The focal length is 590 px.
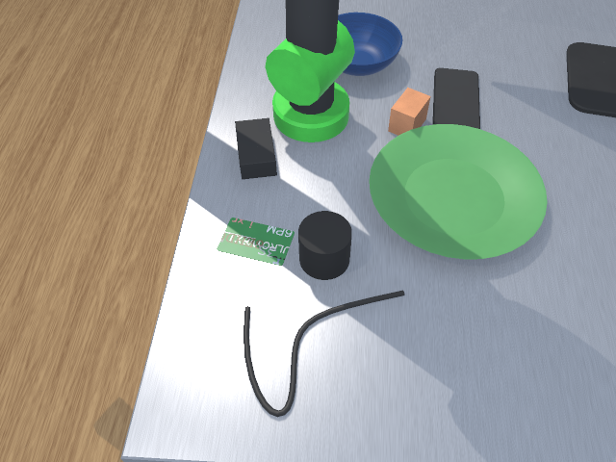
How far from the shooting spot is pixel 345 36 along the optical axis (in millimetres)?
779

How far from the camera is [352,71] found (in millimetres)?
892

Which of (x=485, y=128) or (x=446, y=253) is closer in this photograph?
(x=446, y=253)

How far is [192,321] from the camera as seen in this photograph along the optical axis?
2.226 ft

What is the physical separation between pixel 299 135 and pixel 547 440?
496mm

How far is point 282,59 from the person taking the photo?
0.755m

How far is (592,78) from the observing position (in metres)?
0.911

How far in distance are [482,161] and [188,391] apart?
49.1 cm

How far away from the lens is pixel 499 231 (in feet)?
2.422

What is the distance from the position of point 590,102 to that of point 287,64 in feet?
1.549

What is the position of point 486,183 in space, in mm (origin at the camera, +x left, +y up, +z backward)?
(-243, 65, -792)

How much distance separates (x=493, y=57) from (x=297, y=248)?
1.628 ft

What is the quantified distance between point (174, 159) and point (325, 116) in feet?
4.334

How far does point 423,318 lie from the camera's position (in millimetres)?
677

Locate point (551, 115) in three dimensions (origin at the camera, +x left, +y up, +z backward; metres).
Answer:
(-0.369, 0.174, -0.875)

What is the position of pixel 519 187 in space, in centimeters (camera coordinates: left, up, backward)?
(-28.3, 5.9, -77.7)

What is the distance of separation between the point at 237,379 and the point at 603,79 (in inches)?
28.62

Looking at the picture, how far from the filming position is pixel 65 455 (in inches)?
57.87

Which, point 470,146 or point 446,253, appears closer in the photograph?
point 446,253

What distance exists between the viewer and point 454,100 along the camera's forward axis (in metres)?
0.885
